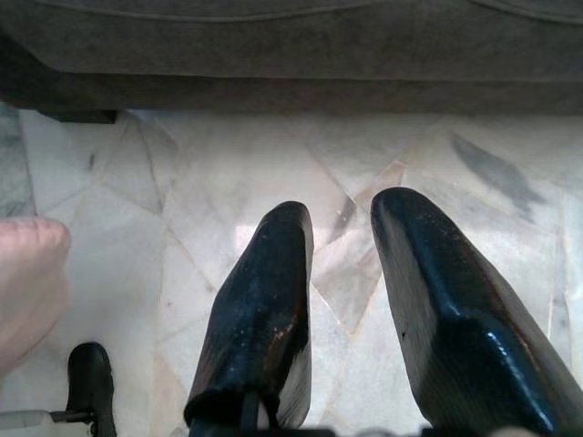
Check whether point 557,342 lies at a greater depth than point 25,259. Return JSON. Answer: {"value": true}
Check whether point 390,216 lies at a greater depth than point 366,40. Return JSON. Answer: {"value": false}
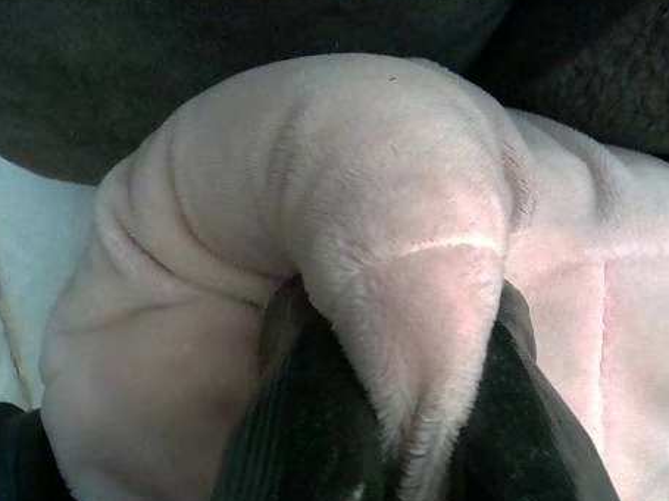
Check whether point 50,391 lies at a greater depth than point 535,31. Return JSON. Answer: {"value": false}
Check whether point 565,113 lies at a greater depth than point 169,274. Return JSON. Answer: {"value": true}
